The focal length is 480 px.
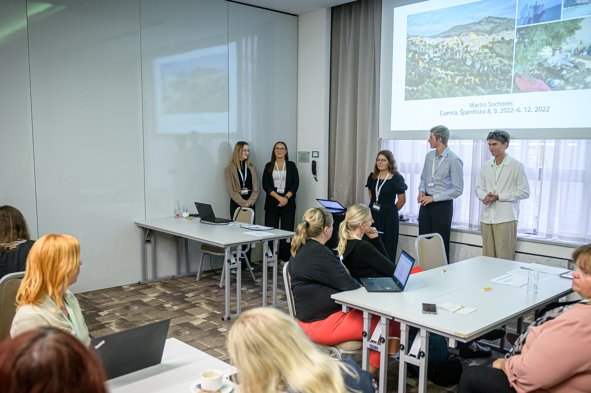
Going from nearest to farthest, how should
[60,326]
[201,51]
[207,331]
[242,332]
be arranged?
1. [242,332]
2. [60,326]
3. [207,331]
4. [201,51]

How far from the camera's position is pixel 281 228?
6778 mm

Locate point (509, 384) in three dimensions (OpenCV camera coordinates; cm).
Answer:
(98, 86, 216)

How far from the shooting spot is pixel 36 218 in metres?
5.05

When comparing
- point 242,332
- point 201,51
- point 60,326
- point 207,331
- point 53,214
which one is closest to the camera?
point 242,332

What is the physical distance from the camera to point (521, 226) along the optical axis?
5.04m

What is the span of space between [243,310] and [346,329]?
85.4 inches

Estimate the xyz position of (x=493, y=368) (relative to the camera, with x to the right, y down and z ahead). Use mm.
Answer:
(956, 832, 2277)

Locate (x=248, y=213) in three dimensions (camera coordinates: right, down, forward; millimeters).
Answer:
(-576, 207, 5905)

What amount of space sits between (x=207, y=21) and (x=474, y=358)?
16.4 ft

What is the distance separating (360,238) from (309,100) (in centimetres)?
412

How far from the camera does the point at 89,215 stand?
5.41 meters

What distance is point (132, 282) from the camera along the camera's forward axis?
230 inches

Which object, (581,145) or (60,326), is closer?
(60,326)

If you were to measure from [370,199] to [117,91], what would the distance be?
324 cm

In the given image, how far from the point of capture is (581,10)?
443 cm

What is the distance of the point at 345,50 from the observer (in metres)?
6.62

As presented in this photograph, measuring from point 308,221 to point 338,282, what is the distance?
1.38ft

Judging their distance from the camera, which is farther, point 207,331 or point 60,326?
point 207,331

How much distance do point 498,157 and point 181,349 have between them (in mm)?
3895

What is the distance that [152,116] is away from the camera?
5818 mm

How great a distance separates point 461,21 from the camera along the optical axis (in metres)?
5.38

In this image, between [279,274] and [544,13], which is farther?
[279,274]
